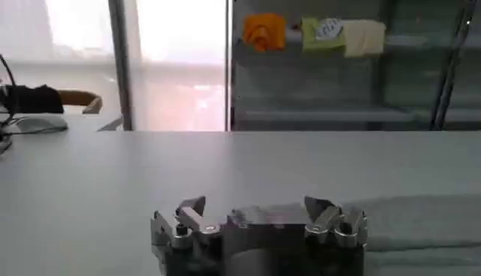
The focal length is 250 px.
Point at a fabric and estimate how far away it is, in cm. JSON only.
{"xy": [264, 26], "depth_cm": 104.8}
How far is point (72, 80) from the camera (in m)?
1.663
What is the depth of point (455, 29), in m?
1.037
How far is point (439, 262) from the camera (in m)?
0.228
